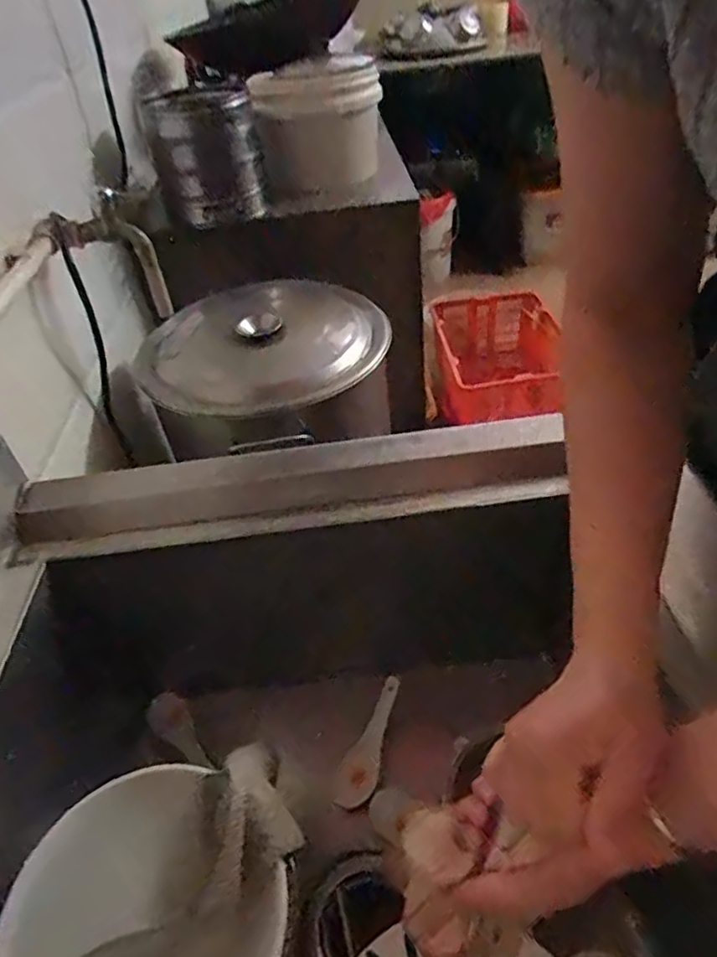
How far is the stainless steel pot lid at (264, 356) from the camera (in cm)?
85.5
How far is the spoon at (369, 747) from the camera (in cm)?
59.1
